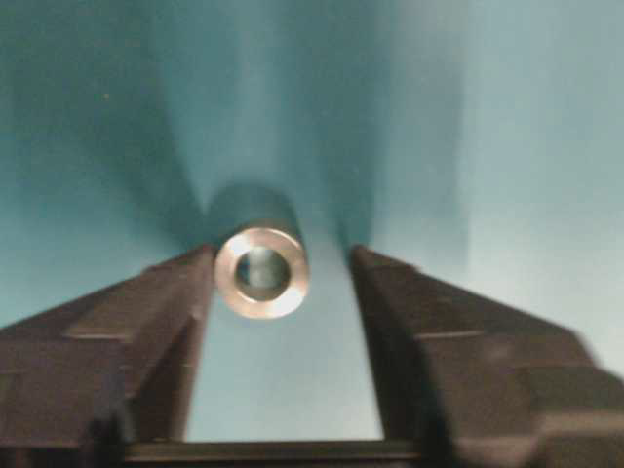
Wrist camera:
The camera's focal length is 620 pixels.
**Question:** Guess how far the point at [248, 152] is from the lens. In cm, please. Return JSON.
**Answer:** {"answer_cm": 17.0}

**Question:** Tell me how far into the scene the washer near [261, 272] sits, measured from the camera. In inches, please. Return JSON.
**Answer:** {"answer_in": 6.8}

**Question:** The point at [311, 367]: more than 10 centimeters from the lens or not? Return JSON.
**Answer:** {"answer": true}

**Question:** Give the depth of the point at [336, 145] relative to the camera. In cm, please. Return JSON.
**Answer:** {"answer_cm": 17.0}

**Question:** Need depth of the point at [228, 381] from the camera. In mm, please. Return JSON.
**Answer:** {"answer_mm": 192}

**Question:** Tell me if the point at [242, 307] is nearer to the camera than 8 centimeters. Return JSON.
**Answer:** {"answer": false}

